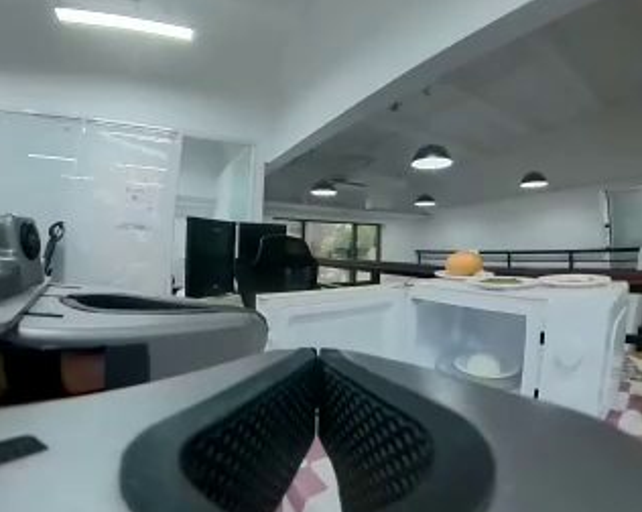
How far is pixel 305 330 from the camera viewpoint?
0.58m

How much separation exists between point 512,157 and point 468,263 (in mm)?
5453

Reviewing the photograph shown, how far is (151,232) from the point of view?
10.504 feet

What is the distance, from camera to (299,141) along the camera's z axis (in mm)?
2935

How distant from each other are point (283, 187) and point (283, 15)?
3260 millimetres

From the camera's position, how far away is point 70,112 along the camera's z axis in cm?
256.8

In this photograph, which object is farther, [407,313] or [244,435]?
[407,313]

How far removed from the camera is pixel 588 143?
3.77 metres

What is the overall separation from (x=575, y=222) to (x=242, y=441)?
239.89 inches

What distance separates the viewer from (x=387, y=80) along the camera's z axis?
1775 millimetres

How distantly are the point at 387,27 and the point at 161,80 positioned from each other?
275.7cm

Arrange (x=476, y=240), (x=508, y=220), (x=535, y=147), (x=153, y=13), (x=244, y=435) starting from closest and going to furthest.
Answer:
1. (x=244, y=435)
2. (x=153, y=13)
3. (x=535, y=147)
4. (x=508, y=220)
5. (x=476, y=240)

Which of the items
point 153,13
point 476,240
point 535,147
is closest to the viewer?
point 153,13

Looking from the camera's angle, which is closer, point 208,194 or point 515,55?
point 515,55

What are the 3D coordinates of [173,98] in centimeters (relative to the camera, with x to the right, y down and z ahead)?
(-177.1, -181.7, 311.0)

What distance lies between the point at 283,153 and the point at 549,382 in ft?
10.85

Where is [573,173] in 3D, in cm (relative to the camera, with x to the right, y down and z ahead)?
(419.0, -121.5, 405.8)

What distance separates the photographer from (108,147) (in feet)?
9.40

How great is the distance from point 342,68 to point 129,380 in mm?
2665

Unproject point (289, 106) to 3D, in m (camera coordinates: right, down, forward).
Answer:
(-0.359, -1.657, 3.134)

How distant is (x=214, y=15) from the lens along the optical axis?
8.599ft

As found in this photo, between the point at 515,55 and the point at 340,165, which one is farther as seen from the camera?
the point at 340,165

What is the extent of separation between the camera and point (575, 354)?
14.91 inches
